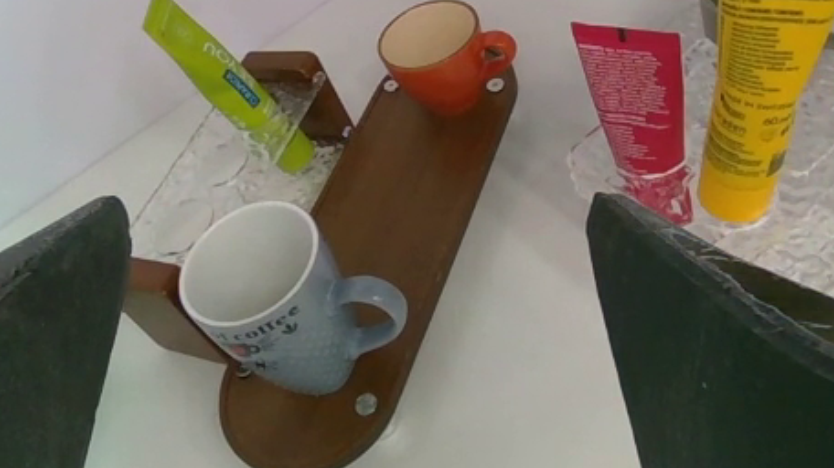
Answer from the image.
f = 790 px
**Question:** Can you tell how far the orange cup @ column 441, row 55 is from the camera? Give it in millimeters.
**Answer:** around 492mm

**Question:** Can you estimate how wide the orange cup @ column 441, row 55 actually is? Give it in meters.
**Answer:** around 0.073m

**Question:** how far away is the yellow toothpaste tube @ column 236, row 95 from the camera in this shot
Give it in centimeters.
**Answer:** around 49.1cm

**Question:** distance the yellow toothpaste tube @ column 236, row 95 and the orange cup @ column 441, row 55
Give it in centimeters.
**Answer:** around 13.0cm

